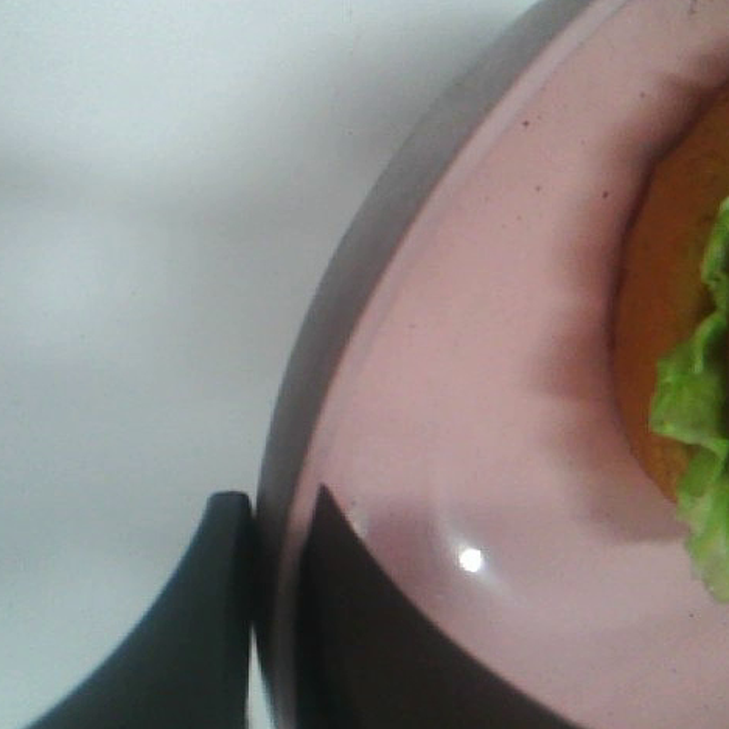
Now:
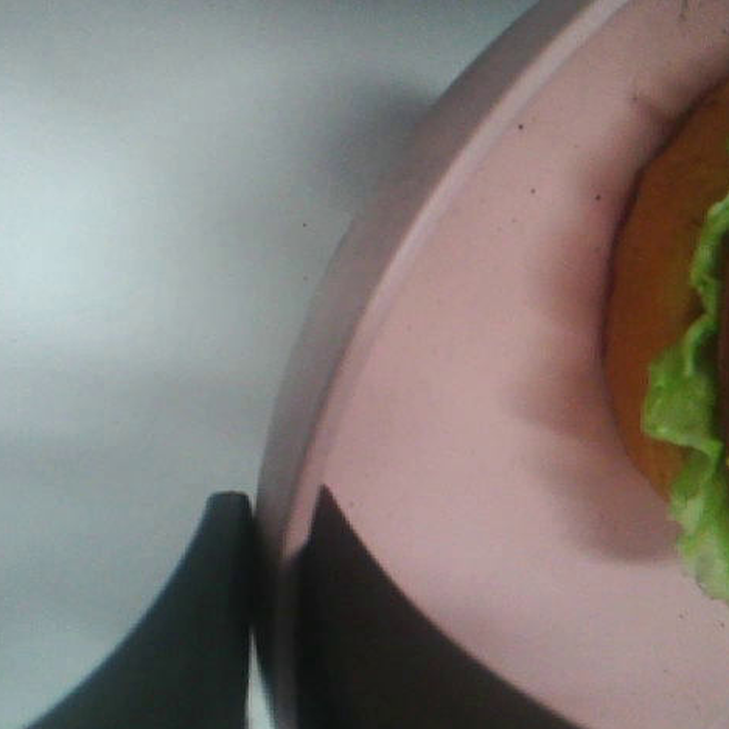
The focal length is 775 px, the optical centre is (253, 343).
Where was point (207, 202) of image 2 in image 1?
out of view
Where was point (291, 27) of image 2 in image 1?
out of view
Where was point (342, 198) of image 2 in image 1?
out of view
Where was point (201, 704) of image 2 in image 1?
on the gripper
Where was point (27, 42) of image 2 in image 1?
out of view
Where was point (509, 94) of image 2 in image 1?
moved
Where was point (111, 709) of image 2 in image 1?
on the gripper
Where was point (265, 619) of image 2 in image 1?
on the gripper
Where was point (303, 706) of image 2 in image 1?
on the gripper
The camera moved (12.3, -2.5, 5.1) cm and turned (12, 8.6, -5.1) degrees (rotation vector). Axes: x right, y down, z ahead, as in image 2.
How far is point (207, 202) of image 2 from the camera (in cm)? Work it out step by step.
In image 1: out of view, so can't triangulate
Depth ~ 21.4 cm
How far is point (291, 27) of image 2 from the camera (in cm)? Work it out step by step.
In image 1: out of view, so can't triangulate
Depth ~ 21.2 cm
